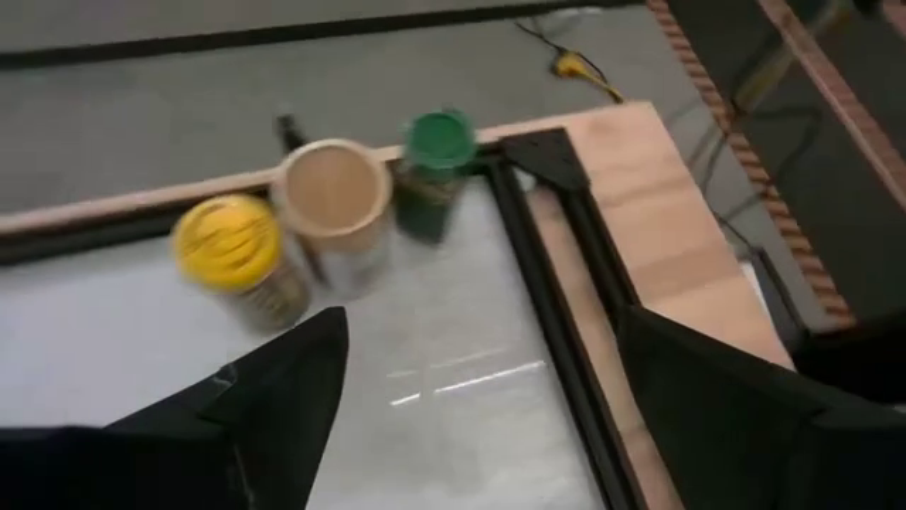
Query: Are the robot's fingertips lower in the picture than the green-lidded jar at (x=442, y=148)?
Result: yes
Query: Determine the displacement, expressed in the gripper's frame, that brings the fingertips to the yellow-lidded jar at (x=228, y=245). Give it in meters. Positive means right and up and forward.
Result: [-0.124, -0.023, 0.125]
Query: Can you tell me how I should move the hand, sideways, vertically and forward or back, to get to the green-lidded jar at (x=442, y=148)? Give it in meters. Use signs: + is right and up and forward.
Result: [-0.015, 0.019, 0.177]
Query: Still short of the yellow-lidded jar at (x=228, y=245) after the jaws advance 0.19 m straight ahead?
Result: no
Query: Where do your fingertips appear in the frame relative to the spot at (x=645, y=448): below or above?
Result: above
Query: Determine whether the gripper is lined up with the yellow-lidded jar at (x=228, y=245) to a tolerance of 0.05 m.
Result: no
